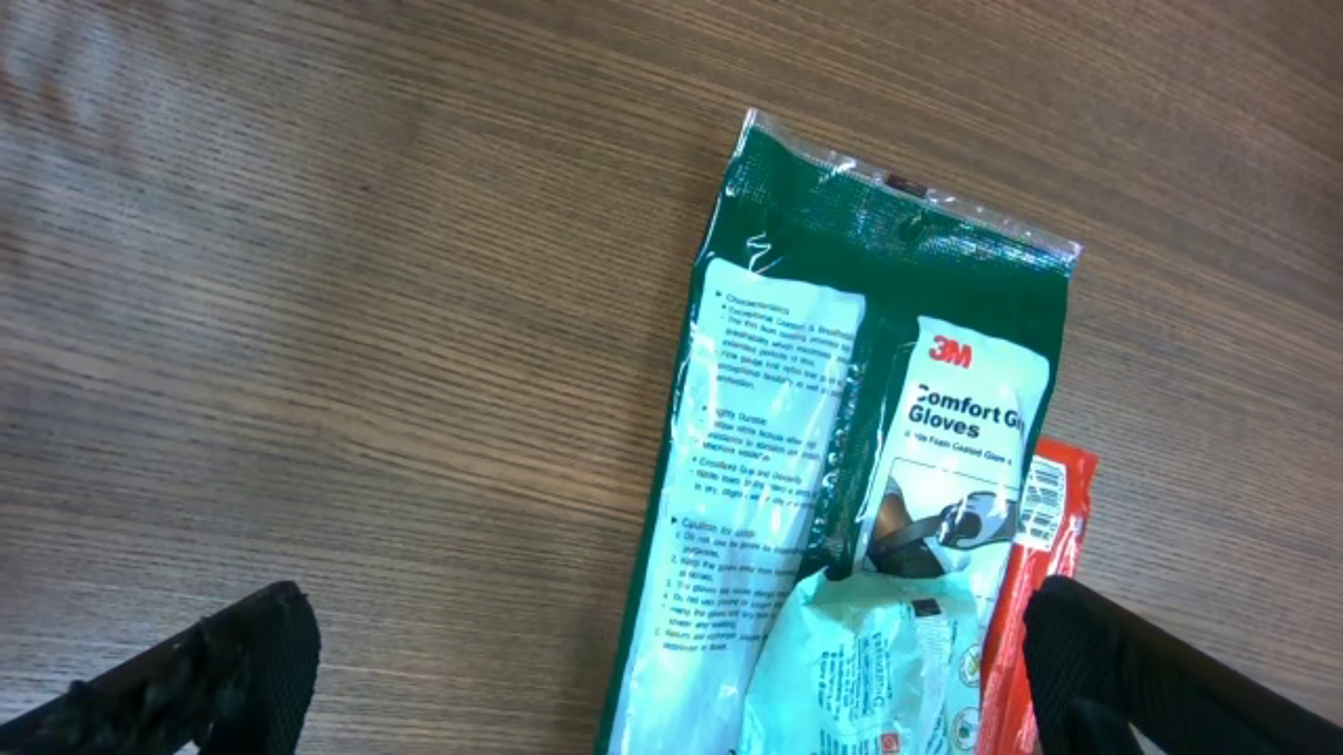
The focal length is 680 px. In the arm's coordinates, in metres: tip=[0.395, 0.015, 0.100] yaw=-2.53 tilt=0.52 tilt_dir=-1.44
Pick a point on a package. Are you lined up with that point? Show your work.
Package: at (873, 328)
Going straight down, the gripper lands at: (575, 493)
Error right in the picture ≈ 0.089 m
Error up in the picture ≈ 0.051 m
Picture right, in the arm's axes = (cos(yaw), sin(yaw)) = (cos(-2.53), sin(-2.53)) = (-0.819, -0.574)
Picture up, in the arm's axes = (-sin(yaw), cos(yaw)) = (0.574, -0.819)
Move = error right × picture right + error up × picture up = 0.089 × (-0.819, -0.574) + 0.051 × (0.574, -0.819) = (-0.044, -0.093) m
Target = tip + move = (0.395, 0.015) + (-0.044, -0.093) = (0.351, -0.078) m
Length of the move = √((-0.044)² + (-0.093)²) = 0.103 m
Lined up (within 0.02 m)? 0.103 ≥ 0.02, so no
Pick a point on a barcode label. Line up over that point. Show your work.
Barcode label: at (1046, 479)
Going straight down, the gripper lands at: (575, 493)
Error right in the picture ≈ 0.164 m
Error up in the picture ≈ 0.000 m
Picture right, in the arm's axes = (cos(yaw), sin(yaw)) = (cos(-2.53), sin(-2.53)) = (-0.819, -0.574)
Picture up, in the arm's axes = (-sin(yaw), cos(yaw)) = (0.574, -0.819)
Move = error right × picture right + error up × picture up = 0.164 × (-0.819, -0.574) + 0.000 × (0.574, -0.819) = (-0.134, -0.094) m
Target = tip + move = (0.395, 0.015) + (-0.134, -0.094) = (0.261, -0.079) m
Length of the move = √((-0.134)² + (-0.094)²) = 0.164 m
Lined up to begin with (within 0.02 m)? 0.164 ≥ 0.02, so no
